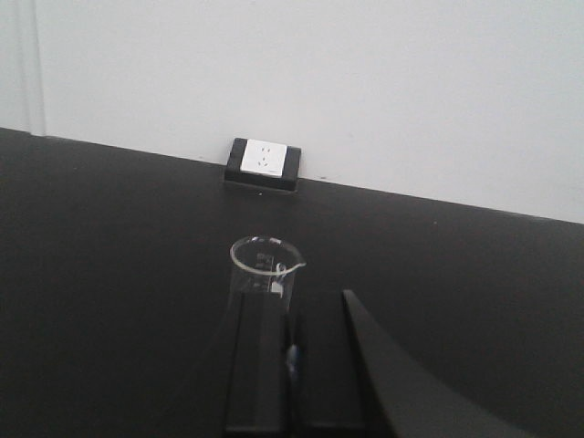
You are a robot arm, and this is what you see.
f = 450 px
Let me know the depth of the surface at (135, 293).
around 0.545m
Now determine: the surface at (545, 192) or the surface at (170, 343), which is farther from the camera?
the surface at (545, 192)
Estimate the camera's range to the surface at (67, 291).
around 0.530m
